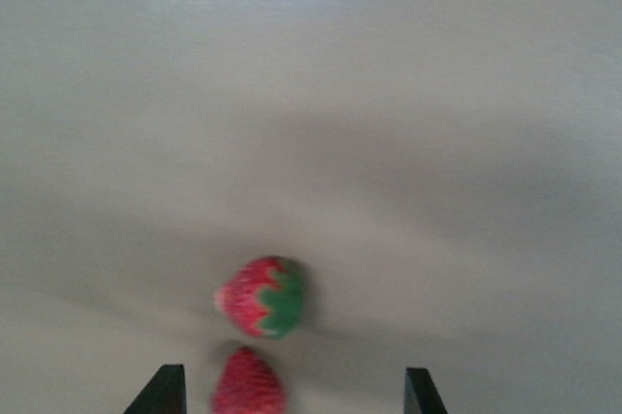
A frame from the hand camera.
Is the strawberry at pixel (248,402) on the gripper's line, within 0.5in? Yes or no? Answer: No
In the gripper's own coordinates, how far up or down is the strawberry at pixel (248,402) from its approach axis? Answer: Down: 0.9in
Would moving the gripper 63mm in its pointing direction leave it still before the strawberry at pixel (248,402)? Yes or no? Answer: No
